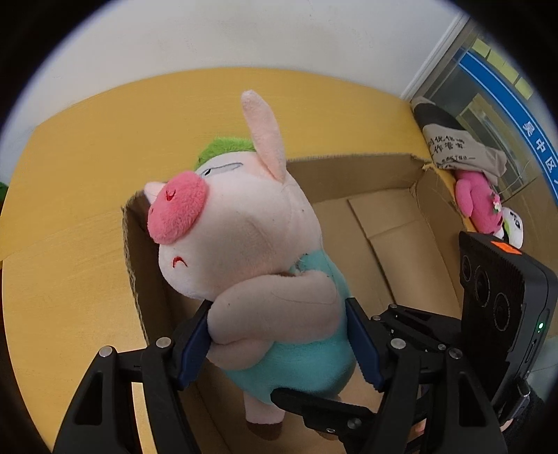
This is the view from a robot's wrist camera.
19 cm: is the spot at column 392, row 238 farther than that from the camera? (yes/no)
Yes.
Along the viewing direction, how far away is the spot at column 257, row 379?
9.6 cm.
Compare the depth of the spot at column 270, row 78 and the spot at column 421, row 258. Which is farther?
The spot at column 270, row 78.
